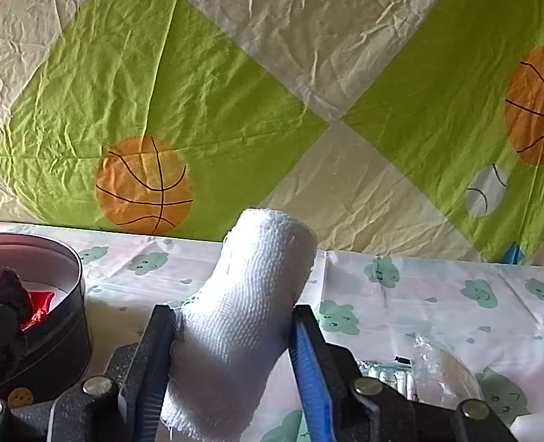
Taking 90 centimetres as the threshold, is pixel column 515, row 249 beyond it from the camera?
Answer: no
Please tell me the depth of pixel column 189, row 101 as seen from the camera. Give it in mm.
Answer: 420
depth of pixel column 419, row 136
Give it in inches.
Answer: 16.6
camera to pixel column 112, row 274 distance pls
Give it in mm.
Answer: 401
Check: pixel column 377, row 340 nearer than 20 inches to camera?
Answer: yes
